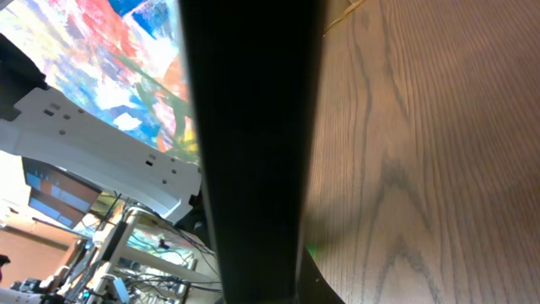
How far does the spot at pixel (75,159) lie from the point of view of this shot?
0.272 metres

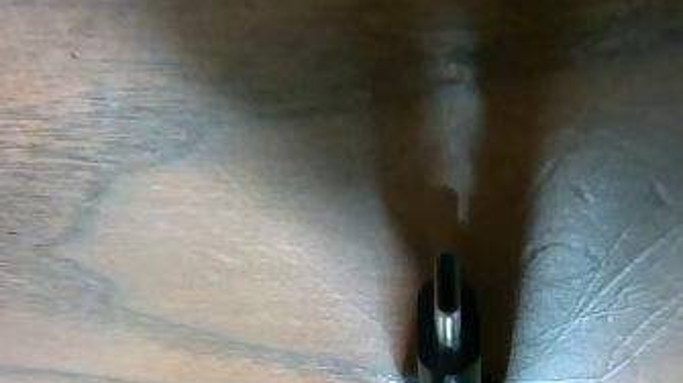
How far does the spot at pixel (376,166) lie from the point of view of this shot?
0.060 metres

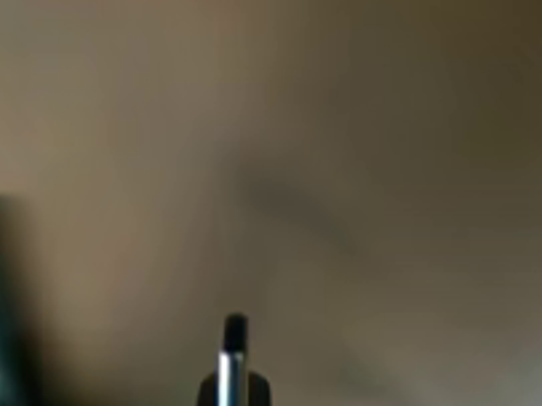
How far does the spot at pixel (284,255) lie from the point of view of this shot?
0.331 metres

